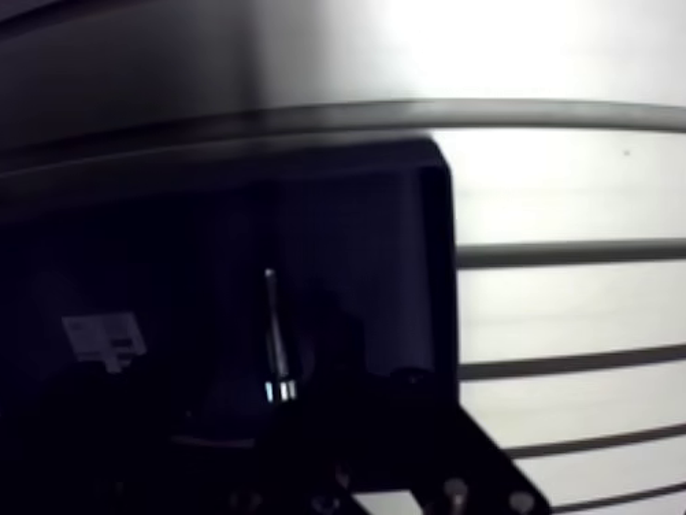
* **estimated 3D distance, the point at column 299, row 252 to the point at column 559, row 69:** 0.103 metres
* **viewer distance to the point at column 200, row 136:** 0.168 metres
* **the point at column 299, row 252 distance from viewpoint:** 0.171 metres
* **the point at column 15, row 163 camera depth:** 0.173 metres
